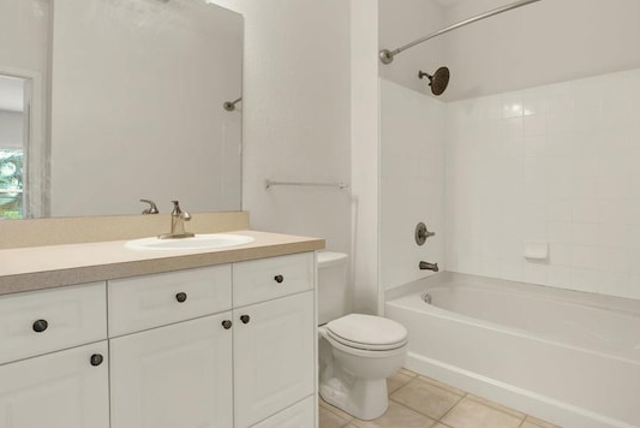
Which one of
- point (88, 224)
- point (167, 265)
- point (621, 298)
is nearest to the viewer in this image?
point (167, 265)

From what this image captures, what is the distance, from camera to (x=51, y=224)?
128cm

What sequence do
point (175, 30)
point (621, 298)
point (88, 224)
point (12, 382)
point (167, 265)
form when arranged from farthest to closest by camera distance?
1. point (621, 298)
2. point (175, 30)
3. point (88, 224)
4. point (167, 265)
5. point (12, 382)

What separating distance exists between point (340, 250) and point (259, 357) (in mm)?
1189

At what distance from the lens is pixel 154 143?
60.9 inches

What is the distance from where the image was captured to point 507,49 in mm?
2665

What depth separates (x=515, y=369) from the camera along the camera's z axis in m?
1.86

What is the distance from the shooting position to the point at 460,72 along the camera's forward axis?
290cm

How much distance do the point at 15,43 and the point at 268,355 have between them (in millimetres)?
1382

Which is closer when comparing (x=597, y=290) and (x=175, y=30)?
(x=175, y=30)

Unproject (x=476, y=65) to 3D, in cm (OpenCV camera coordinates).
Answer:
(122, -116, 282)

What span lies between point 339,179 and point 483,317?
143cm

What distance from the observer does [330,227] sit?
2320mm

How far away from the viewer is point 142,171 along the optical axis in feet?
4.96

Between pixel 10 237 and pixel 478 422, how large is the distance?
206cm

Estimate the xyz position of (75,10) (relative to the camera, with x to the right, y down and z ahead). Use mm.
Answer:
(-925, -769, 1330)

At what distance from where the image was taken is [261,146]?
1918 millimetres

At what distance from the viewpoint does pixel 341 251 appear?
2.39m

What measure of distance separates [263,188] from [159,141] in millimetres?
575

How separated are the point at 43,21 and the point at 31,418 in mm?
1272

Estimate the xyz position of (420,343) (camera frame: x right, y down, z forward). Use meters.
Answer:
(0.60, 0.77, 2.21)

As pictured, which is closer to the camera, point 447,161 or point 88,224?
point 88,224

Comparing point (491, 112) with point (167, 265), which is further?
point (491, 112)
